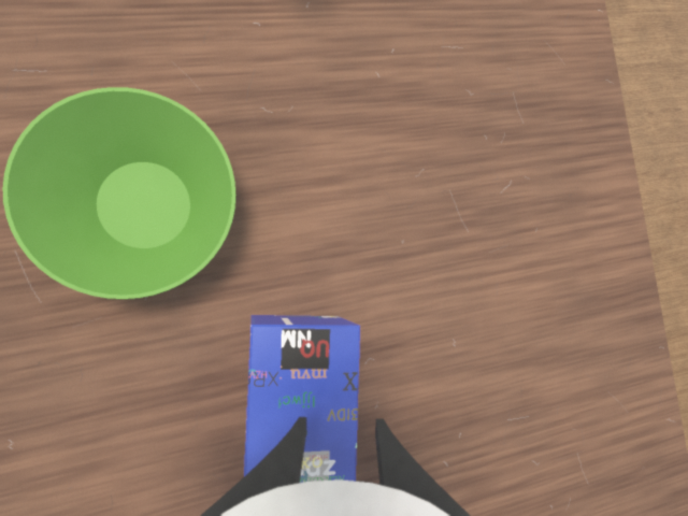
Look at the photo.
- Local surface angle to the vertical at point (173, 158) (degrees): 36 deg
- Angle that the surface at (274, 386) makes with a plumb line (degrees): 90 deg
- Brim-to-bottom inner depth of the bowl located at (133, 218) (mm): 31 millimeters
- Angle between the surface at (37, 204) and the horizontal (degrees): 56 deg
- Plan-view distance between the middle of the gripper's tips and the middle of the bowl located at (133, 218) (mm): 116 millimeters
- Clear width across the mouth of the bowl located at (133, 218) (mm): 84 millimeters
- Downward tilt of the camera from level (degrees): 77 deg
